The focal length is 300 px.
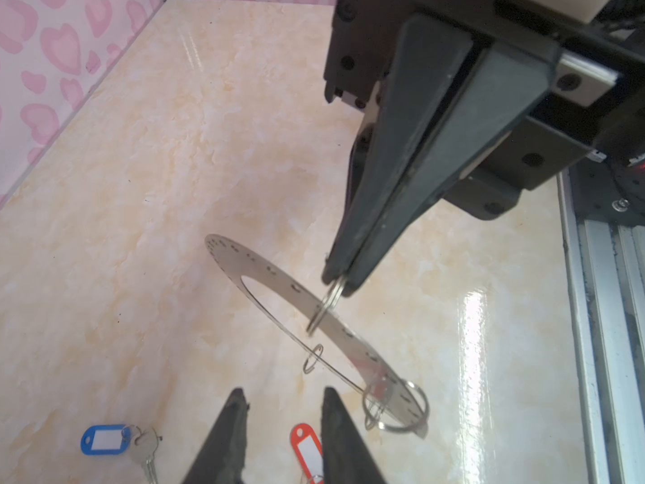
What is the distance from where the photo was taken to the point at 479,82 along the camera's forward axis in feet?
0.304

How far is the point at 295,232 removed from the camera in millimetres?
362

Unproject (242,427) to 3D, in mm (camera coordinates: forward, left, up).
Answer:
(82, 22, -47)

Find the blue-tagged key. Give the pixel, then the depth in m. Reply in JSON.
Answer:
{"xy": [106, 440], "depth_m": 0.263}

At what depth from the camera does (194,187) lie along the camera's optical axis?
1.279ft

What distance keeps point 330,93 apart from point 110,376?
0.328 m

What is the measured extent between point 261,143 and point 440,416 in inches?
14.16

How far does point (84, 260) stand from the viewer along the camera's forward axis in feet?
1.123

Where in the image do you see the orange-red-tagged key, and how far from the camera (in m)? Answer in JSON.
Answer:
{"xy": [306, 444], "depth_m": 0.272}

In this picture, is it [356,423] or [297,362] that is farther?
[297,362]

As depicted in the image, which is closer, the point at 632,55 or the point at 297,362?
the point at 632,55

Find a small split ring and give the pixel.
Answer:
(328, 301)

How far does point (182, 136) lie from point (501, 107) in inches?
17.36

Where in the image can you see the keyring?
(263, 266)

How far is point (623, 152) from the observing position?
375 millimetres

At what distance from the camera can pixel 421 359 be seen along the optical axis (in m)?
0.306

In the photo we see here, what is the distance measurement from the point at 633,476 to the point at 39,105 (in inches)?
31.61

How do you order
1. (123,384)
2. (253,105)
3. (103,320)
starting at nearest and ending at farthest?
(123,384) → (103,320) → (253,105)

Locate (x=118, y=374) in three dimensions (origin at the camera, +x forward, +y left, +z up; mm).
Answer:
(290, 211, -127)

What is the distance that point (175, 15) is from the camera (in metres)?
0.570

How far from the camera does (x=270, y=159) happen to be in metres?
0.409
